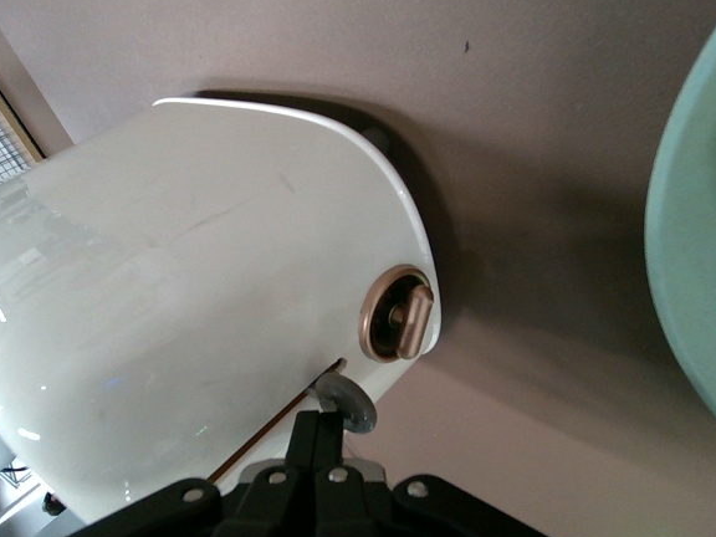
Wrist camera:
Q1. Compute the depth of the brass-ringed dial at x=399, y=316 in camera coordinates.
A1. Looks like 184 millimeters.

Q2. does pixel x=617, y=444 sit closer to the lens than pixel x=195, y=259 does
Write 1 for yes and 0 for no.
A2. 0

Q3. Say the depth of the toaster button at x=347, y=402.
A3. The toaster button at x=347, y=402 sits about 149 millimeters away.

